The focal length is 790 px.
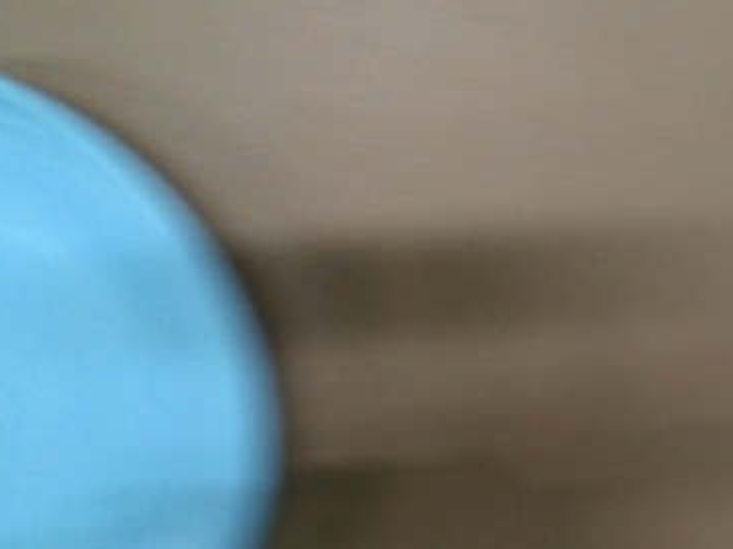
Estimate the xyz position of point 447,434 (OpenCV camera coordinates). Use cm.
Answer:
(2.5, 4.8, 23.4)

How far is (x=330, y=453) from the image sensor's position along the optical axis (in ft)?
0.773

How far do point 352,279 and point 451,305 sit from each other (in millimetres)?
30

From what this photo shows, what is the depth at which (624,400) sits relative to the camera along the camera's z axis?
23.0cm

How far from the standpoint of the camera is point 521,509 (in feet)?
0.776

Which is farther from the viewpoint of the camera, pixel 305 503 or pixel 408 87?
pixel 305 503

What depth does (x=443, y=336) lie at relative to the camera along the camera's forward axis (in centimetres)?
22.9

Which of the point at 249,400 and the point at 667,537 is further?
the point at 667,537

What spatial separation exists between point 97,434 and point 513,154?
142mm

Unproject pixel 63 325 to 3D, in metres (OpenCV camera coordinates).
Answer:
(-0.083, 0.014, 0.226)

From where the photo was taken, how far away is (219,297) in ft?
0.682

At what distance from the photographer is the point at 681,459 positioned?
0.760ft

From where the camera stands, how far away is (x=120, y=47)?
22.0cm

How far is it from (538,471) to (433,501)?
3.3cm

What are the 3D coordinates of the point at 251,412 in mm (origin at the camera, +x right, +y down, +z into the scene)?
(-30, 37, 211)

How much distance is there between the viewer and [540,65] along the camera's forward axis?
0.215 meters

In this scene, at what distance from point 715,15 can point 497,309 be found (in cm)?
10.3

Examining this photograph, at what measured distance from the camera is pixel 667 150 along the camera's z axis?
8.56 inches

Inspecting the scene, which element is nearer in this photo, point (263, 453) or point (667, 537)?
point (263, 453)

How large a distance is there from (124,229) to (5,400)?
6.2 centimetres

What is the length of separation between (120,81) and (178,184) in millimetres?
31
